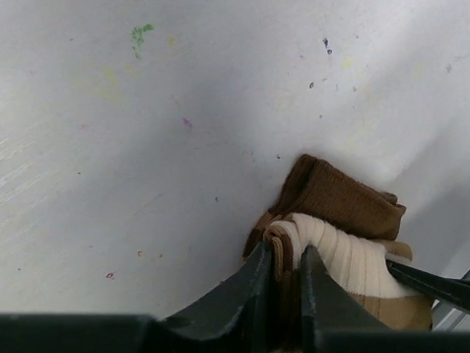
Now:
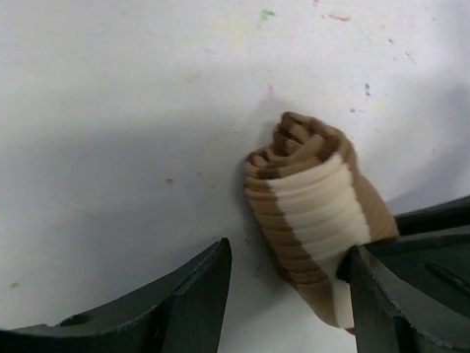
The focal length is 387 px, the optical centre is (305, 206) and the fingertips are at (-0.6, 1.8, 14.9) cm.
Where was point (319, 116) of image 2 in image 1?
[263, 115]
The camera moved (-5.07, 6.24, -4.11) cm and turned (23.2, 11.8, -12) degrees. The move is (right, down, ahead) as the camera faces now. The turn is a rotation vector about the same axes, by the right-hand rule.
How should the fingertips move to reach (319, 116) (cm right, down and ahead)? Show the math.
In image 1: (263, 115)
Lens distortion: small
Corrected for the turn = (263, 115) rotated by (-23.2, -11.8, 12) degrees = (184, 257)
Parallax in y = 257 - 116 = 141 px
Pixels from centre = 257 - 206 = 51 px
Depth = (focal length × move down - pixels from centre × move ahead) / parallax = (387 × 6.24 - 51 × (-4.11)) / 141 = (2414.88 - (-209.61)) / 141 = 2624.49 / 141 = 18.6 cm
Right of the camera = (x - centre x) × depth / focal length = (319 - 305) × 18.6 / 387 = 0.7 cm
Down from the camera = (y - centre y) × depth / focal length = (116 - 206) × 18.6 / 387 = -4.3 cm
Offset = (right, down, depth) - fingertips = (0.7, -4.3, 18.6) - (-0.6, 1.8, 14.9) = (1.3, -6.1, 3.7) cm
Between the fingers? no
